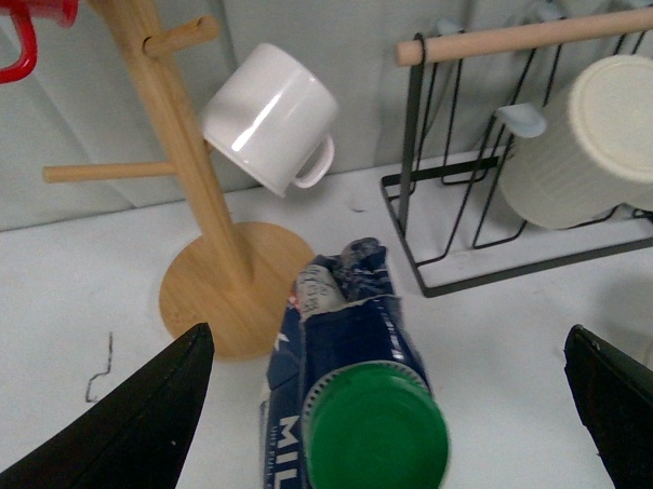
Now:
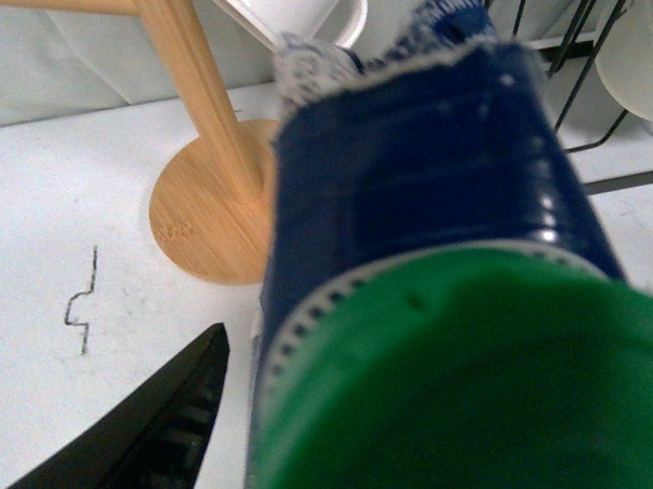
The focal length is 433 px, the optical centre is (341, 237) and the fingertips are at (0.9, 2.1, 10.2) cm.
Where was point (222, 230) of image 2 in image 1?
[220, 316]
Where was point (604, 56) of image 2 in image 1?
[504, 180]
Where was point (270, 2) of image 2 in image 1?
[265, 161]
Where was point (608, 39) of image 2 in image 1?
[505, 168]
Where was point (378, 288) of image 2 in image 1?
[339, 378]
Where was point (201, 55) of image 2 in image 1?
[215, 193]
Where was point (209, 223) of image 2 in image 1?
[209, 311]
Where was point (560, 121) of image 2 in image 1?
[482, 220]
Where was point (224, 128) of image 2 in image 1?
[226, 240]
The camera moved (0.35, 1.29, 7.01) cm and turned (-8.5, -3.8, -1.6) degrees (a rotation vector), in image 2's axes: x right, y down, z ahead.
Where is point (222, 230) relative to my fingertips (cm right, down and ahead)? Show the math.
Match in image 1: (220, 316)
Lens distortion: small
Without the rotation = (220, 316) rotated by (8.5, 3.8, 1.6) degrees = (251, 247)
Parallax in x = 251 - 222 = 29 px
Pixels from centre = 251 - 341 = -90 px
Depth = (focal length · move right - pixels from centre · move ahead) / parallax = (433 · 0.35 - (-90) · 7.01) / 29 = (151.55 - (-630.9)) / 29 = 782.45 / 29 = 27.0 cm
Right of the camera = (x - centre x) · depth / focal length = (222 - 341) · 27.0 / 433 = -7.4 cm
Down from the camera = (y - centre y) · depth / focal length = (230 - 237) · 27.0 / 433 = -0.4 cm
Offset = (right, down, depth) - fingertips = (-7.4, -0.4, 27.0) - (0.9, 2.1, 10.2) = (-8.3, -2.5, 16.8) cm
Between the fingers? no
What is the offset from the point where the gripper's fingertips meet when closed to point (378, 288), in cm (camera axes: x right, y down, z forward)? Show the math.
Match in image 1: (339, 378)
Lens distortion: small, but the parallax is too slight for a reliable depth
Depth by eye ≈ 8.6 cm
Right of the camera = (x - centre x) · depth / focal length = (378 - 341) · 8.6 / 433 = 0.7 cm
Down from the camera = (y - centre y) · depth / focal length = (288 - 237) · 8.6 / 433 = 1.0 cm
Offset = (right, down, depth) - fingertips = (0.7, 1.0, 8.6) - (0.9, 2.1, 10.2) = (-0.2, -1.1, -1.6) cm
Between the fingers? maybe
